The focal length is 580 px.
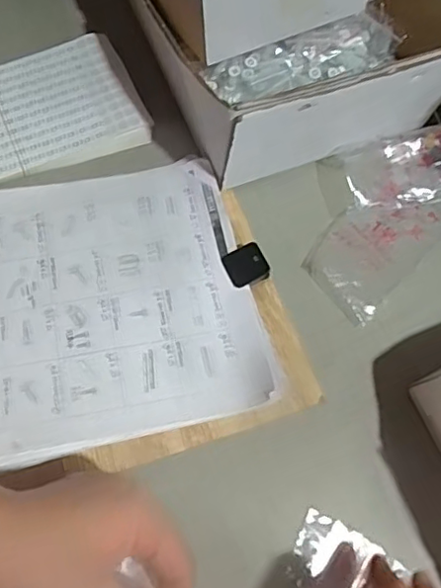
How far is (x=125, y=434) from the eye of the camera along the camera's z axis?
412 millimetres

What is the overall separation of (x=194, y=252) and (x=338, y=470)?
18.6 cm

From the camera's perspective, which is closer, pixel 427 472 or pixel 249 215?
pixel 427 472

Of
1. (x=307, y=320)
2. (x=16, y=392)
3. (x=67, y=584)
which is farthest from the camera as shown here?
(x=307, y=320)

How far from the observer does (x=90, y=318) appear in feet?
1.430

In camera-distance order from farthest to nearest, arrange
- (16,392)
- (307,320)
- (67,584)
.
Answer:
(307,320), (16,392), (67,584)

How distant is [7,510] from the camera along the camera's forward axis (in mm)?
314

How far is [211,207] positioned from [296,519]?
23.3 centimetres

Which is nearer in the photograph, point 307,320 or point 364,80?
point 364,80

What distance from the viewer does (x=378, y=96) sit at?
43.7cm

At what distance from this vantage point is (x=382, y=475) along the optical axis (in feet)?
1.419

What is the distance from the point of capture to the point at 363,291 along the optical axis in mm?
474

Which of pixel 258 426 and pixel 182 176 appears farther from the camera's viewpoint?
pixel 182 176

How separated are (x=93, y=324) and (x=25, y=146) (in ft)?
0.575

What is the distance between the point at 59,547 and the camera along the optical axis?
31.2 cm

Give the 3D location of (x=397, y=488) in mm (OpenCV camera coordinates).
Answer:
(118, 129, 431)

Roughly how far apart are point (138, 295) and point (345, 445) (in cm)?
18.1

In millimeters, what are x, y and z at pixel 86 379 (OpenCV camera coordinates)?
(-98, 61, 420)

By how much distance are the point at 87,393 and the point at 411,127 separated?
35.1 centimetres

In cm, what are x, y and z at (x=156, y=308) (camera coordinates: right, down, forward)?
(-5.0, 1.0, 44.4)

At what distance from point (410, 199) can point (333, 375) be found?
16.0cm

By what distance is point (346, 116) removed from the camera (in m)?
0.447

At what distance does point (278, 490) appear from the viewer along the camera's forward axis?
0.422 m
